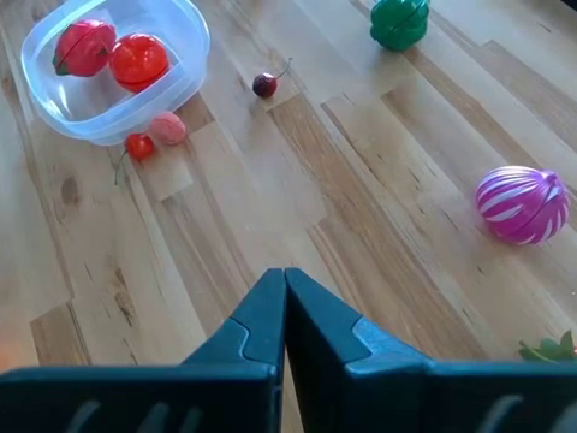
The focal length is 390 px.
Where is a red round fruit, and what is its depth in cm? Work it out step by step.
Position in the image: (87, 41)
Endpoints: (56, 46), (110, 49)
Size in the image = sqrt((110 - 56)**2 + (49 - 46)**2) = 54 px
True size ~ 5.3 cm
Distance from the camera = focal length * true size / size in the image = 390 * 5.3 / 54 = 38.3 cm
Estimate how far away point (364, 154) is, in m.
0.33
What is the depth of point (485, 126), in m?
0.32
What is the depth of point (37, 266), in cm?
34.8
